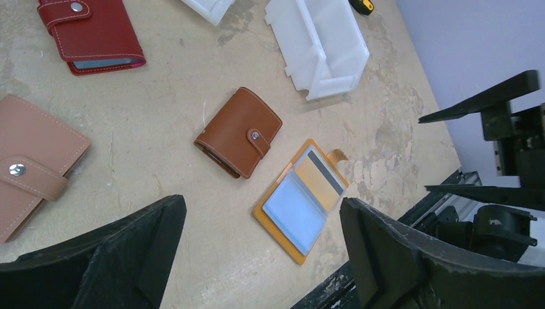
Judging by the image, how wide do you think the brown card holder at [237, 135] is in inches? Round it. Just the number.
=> 4
